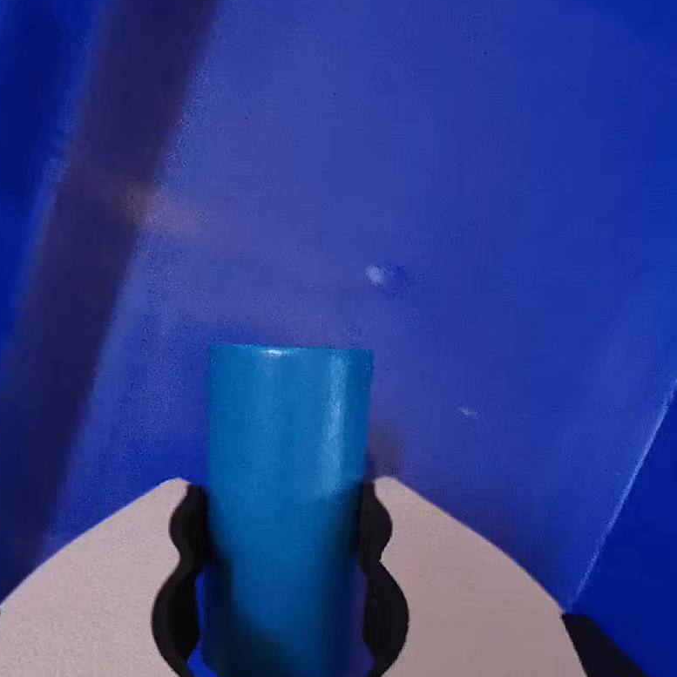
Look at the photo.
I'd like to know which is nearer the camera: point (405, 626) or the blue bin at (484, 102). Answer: Of point (405, 626) and the blue bin at (484, 102), nearest the camera position is point (405, 626).
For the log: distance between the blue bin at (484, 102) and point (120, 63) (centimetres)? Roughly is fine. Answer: The vector from the blue bin at (484, 102) to point (120, 63) has a length of 9 centimetres.
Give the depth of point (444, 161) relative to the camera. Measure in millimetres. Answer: From the viewpoint of this photo, point (444, 161) is 211 millimetres away.
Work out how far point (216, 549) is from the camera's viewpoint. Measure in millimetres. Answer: In this image, the depth of point (216, 549) is roughly 121 millimetres.
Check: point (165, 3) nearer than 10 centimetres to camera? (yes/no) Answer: No.
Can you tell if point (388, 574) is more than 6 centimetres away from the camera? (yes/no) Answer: Yes.
